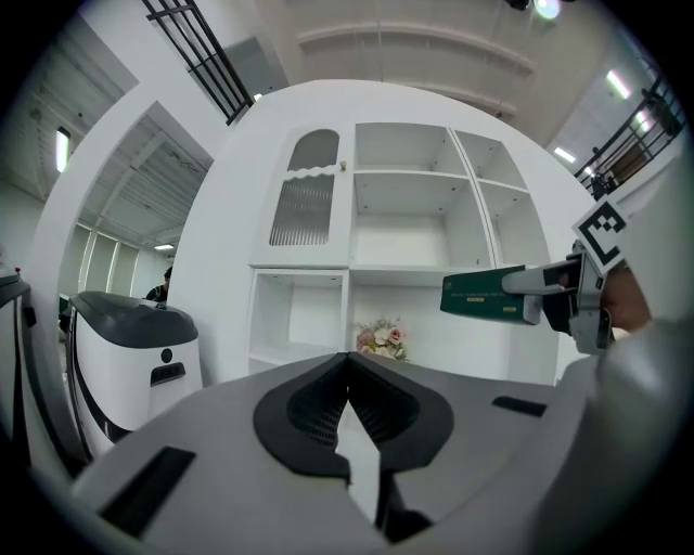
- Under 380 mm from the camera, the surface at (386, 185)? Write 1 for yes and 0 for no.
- 0
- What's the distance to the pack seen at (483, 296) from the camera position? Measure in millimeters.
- 201 mm
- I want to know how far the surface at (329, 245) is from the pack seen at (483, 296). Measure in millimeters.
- 342 mm
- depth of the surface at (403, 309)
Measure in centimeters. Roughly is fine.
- 60 cm
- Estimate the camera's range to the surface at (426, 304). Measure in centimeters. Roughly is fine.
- 59 cm
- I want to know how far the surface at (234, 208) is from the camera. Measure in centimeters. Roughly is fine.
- 84 cm
